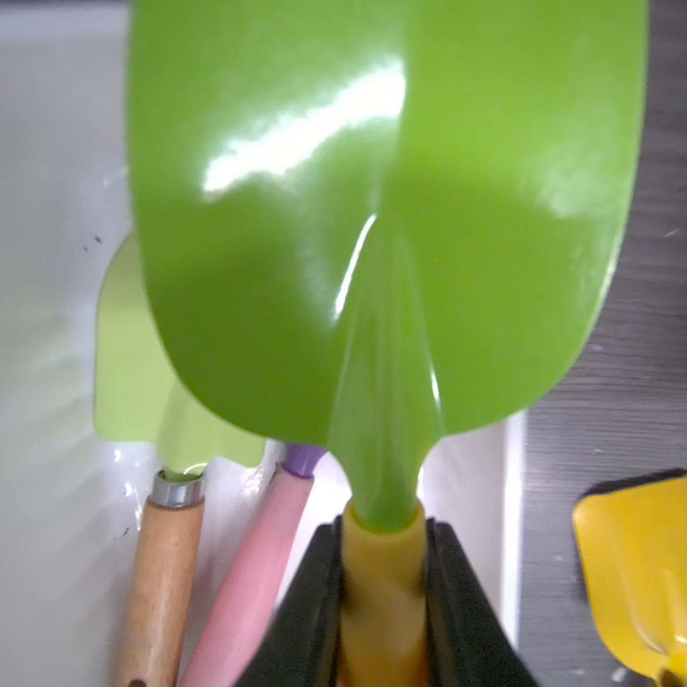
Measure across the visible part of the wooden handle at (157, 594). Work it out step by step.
Physical span ~ 2.2 cm
Edge pixels: (130, 590), (189, 599)
Span in the image = sqrt((189 - 130)**2 + (599 - 590)**2) = 60 px
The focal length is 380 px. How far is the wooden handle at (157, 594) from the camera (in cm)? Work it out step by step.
Depth = focal length * physical span / span in the image = 380 * 2.2 / 60 = 13.9 cm
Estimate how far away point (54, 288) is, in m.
0.144
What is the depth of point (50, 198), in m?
0.131
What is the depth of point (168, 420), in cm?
15.3
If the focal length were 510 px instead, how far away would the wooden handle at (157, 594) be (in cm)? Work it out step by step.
Depth = focal length * physical span / span in the image = 510 * 2.2 / 60 = 18.7 cm
